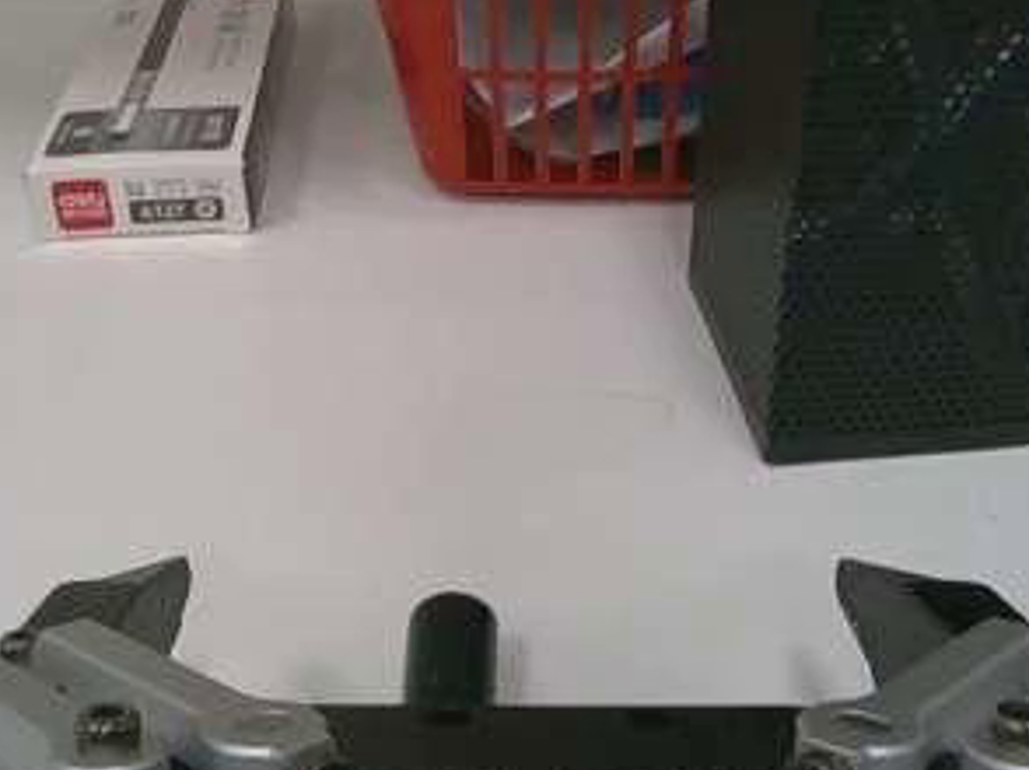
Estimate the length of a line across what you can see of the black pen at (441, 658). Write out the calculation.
Actual size ~ 1.5 cm
Opposite edges: (407, 658), (495, 658)
Size in the image = 495 - 407 = 88 px
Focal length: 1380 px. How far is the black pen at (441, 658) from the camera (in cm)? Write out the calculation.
Distance from the camera = focal length * actual size / size in the image = 1380 * 1.5 / 88 = 23.5 cm
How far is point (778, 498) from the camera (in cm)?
27.3
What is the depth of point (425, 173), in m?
0.390
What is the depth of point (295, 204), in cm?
37.9
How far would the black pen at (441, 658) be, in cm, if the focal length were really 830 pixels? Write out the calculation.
Distance from the camera = focal length * actual size / size in the image = 830 * 1.5 / 88 = 14.1 cm
